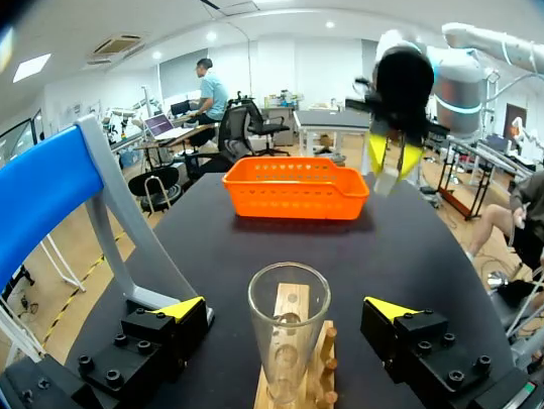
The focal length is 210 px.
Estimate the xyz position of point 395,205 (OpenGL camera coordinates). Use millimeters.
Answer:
(304, 2, -469)

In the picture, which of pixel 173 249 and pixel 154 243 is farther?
pixel 173 249

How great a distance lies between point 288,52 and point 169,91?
3.436 metres

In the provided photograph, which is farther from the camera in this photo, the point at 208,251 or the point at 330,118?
the point at 330,118

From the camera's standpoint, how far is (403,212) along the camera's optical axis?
441 millimetres

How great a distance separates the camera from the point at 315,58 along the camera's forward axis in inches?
156.46

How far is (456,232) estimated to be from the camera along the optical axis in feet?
4.705

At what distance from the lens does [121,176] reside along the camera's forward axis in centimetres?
16.0

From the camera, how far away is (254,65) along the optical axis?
14.486 ft

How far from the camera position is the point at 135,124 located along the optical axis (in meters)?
2.113

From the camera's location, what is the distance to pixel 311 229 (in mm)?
410

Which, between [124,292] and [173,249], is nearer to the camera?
[124,292]

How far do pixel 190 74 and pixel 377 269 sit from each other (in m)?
6.191

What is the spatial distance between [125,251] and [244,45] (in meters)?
5.081

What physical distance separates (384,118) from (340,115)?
87.95 inches

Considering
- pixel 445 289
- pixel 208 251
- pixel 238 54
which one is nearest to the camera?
pixel 445 289

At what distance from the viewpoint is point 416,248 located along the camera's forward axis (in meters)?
0.334

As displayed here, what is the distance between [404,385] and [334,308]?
14.6cm

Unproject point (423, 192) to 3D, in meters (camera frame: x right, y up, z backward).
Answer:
(1.611, 0.164, -1.880)

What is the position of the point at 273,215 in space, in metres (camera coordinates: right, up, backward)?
(0.002, -0.023, -0.449)

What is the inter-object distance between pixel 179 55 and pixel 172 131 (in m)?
4.316

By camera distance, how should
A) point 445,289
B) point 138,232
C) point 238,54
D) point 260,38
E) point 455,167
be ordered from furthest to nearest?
1. point 238,54
2. point 260,38
3. point 455,167
4. point 445,289
5. point 138,232

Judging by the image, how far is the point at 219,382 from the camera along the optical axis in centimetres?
17.3
